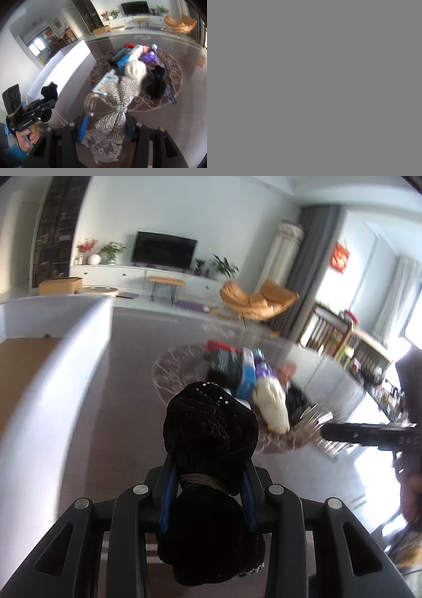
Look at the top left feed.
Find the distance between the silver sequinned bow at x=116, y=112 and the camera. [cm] 9.2 cm.
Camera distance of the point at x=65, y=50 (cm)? Somewhere near 51.4 cm.
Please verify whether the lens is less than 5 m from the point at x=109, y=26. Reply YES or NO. YES
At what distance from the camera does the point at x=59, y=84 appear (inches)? The point at x=59, y=84 sits about 12.7 in away.
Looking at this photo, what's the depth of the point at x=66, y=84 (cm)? 34.0 cm or so.
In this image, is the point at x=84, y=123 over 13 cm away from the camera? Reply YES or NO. NO
